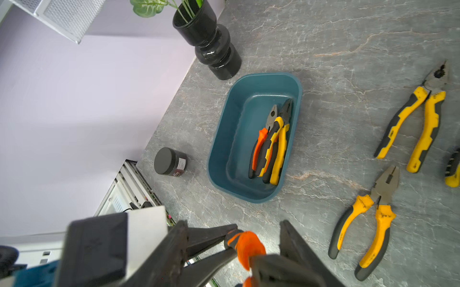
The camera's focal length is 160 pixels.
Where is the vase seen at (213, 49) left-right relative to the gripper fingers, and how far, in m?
0.046 to the left
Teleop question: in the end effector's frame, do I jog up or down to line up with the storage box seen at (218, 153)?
down
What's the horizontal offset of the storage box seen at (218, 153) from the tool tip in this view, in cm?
3.0 to the left
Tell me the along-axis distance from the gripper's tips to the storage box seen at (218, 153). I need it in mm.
248
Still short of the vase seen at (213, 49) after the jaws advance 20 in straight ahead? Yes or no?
No.
